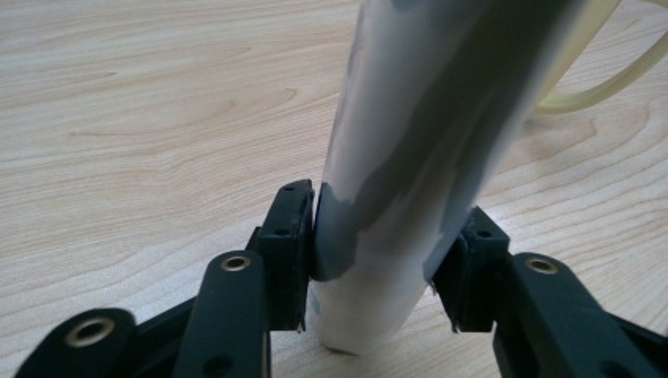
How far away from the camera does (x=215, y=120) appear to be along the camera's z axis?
217 mm

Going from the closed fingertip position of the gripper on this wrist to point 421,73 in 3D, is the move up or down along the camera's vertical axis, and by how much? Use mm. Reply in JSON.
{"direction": "up", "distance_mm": 25}

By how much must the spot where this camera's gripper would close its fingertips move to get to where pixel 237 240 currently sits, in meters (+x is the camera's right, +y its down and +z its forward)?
(-0.057, 0.017, 0.053)

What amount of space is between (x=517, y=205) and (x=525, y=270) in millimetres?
135

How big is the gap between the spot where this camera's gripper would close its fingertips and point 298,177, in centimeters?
8.5

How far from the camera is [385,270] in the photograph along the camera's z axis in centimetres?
7.7

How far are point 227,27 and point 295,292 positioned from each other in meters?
0.274

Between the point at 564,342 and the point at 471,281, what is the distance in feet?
0.088

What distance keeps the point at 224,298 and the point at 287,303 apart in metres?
0.022

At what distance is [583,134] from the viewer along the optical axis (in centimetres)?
22.5

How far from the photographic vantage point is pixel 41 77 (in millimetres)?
234

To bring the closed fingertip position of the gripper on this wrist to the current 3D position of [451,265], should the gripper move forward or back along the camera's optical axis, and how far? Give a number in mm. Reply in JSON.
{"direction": "back", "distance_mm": 31}

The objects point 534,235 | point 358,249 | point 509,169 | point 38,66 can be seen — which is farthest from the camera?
point 38,66

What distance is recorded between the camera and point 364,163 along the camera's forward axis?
0.064 meters

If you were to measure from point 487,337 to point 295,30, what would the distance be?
26.2 cm

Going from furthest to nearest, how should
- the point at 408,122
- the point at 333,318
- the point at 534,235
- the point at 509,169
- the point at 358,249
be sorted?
the point at 509,169, the point at 534,235, the point at 333,318, the point at 358,249, the point at 408,122

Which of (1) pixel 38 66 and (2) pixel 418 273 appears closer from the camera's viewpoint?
(2) pixel 418 273

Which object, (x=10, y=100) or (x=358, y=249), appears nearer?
(x=358, y=249)

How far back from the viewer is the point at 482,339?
0.144 metres

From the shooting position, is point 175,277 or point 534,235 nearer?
point 175,277

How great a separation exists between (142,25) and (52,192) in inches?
6.77

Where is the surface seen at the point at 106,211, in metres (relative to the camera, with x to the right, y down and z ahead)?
(-0.116, 0.011, 0.173)

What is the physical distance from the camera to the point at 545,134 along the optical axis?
22.3 cm

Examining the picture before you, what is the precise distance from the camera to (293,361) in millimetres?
136

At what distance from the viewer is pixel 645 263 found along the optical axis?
0.170 meters

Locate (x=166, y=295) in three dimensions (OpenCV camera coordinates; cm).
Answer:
(-7.4, 4.7, 14.9)

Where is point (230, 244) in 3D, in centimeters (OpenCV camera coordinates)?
(-5.0, 2.7, 16.5)
